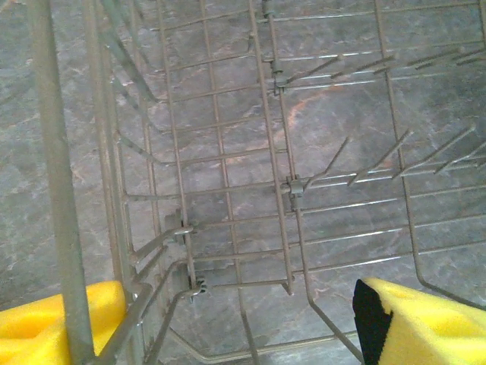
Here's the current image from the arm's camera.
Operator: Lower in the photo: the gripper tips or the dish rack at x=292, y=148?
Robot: The gripper tips.
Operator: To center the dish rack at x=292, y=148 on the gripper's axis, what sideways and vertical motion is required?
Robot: 2.0 in to the right, then 1.2 in down.
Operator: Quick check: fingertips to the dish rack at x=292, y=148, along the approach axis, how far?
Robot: 9.0 in.
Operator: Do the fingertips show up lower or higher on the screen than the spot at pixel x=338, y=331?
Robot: Higher.
